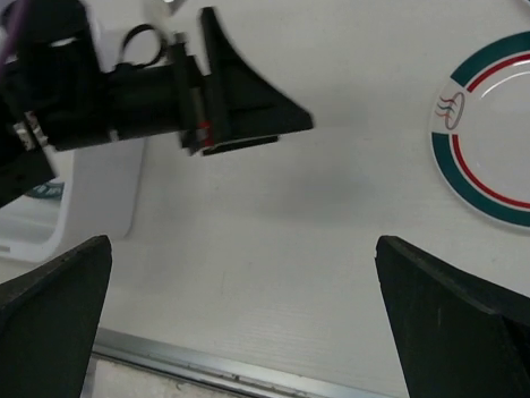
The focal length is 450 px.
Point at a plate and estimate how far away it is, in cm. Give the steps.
Pixel: (516, 126)
Edge pixels: (516, 35), (516, 226)
Span in pixels = 226 - 35 = 191 px
Physical span: about 19.3 cm
Distance from the camera = focal length * physical span / span in pixels = 450 * 19.3 / 191 = 45.5 cm
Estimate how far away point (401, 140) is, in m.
0.49
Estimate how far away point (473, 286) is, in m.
0.10
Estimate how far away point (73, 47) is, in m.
0.29
